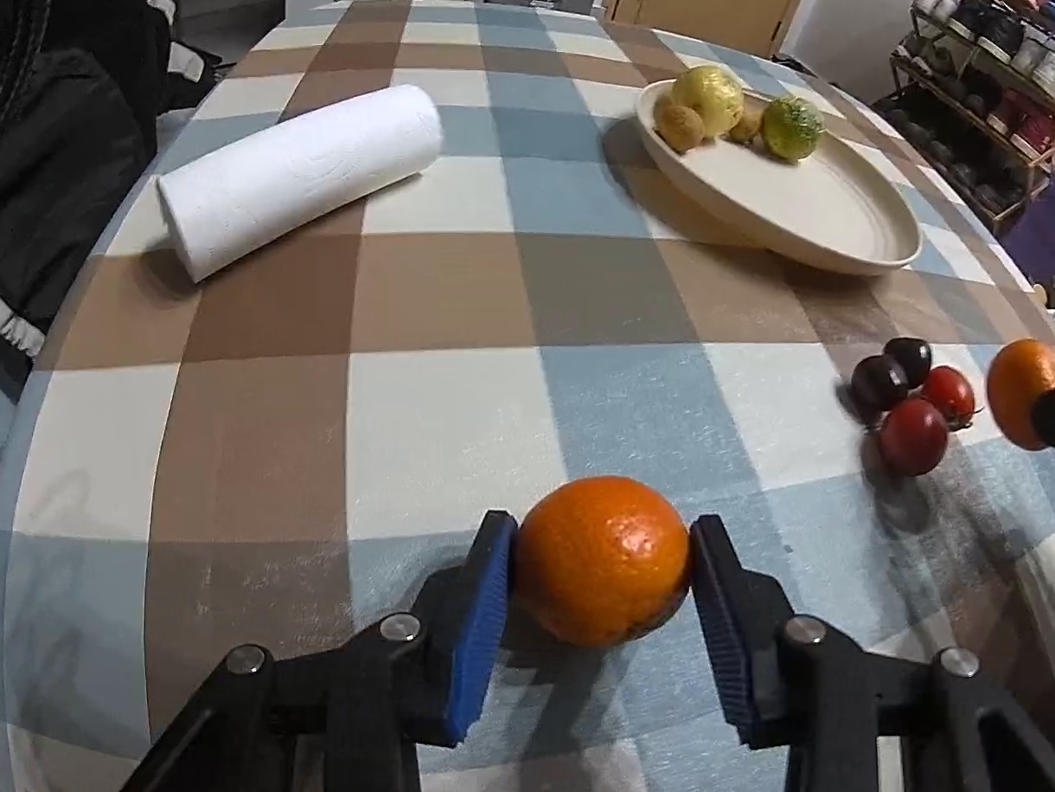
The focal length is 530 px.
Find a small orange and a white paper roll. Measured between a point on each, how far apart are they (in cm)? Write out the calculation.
Small orange: pixel (600, 569), depth ≈ 10.2 cm
White paper roll: pixel (306, 179), depth ≈ 17.1 cm
Offset across the image ≈ 16.4 cm
Depth offset = 17.1 − 10.2 = 6.9 cm
Total distance = √(offset across the image² + depth offset²) = √(16.4² + 6.9²) = 17.8 cm
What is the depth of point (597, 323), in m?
0.200
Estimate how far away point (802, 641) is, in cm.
7.5
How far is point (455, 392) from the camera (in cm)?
16.7
